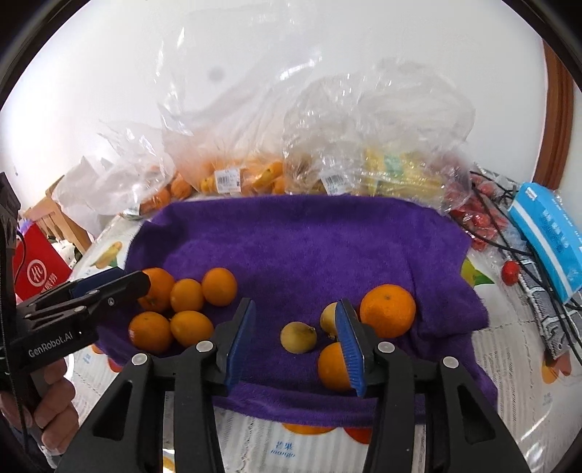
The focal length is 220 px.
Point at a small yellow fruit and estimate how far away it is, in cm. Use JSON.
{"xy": [298, 337], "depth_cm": 14.8}
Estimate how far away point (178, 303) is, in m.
0.17
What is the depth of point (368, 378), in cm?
6.4
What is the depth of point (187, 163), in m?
0.27
